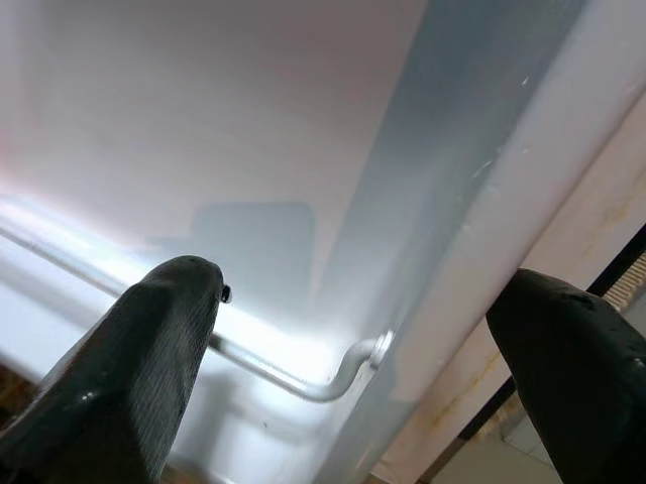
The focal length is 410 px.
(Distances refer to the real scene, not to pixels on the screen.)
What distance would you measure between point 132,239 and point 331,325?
86 millimetres

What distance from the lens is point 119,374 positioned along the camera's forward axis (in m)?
0.057

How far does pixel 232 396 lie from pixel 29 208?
13.1 cm

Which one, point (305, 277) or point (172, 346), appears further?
point (305, 277)

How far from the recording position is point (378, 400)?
3.41 inches

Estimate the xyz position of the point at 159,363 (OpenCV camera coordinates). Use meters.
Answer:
(-0.027, 0.020, 0.066)

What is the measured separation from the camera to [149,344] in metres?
0.063

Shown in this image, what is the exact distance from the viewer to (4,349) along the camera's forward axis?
15.1 cm

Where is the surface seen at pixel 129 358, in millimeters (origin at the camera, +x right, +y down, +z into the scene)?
(-28, 17, 59)

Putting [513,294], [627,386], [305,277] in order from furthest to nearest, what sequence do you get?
[305,277], [513,294], [627,386]

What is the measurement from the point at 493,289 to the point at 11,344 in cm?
16.9

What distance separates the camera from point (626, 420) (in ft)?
0.197

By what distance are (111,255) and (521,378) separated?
150 mm

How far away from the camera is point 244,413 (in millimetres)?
139

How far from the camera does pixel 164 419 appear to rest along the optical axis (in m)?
0.071

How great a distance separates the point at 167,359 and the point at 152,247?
9.6 cm

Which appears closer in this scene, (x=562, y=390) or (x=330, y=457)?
(x=562, y=390)

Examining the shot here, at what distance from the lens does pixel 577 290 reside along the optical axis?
74mm

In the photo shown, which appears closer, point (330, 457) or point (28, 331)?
point (330, 457)

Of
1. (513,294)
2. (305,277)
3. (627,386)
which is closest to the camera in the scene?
(627,386)

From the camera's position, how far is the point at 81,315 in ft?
0.498

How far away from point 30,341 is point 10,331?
0.044ft

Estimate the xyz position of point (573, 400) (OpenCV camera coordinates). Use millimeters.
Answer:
(44, 28, 71)
